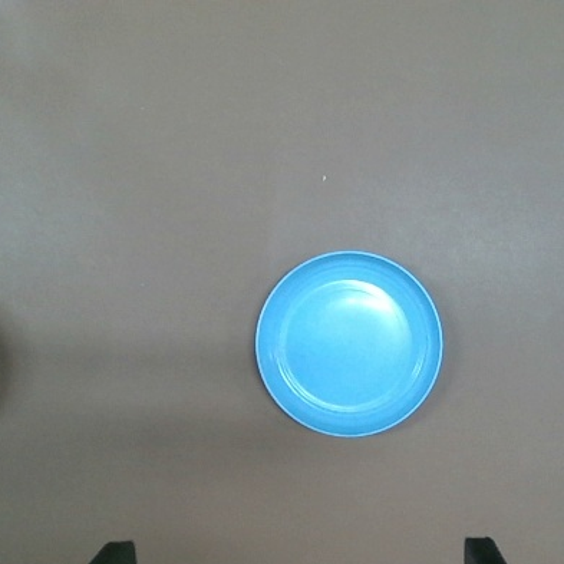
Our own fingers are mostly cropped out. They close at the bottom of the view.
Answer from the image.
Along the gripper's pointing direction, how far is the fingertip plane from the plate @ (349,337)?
0.440m.
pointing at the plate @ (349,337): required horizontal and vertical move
Right 0.027m and up 0.018m.
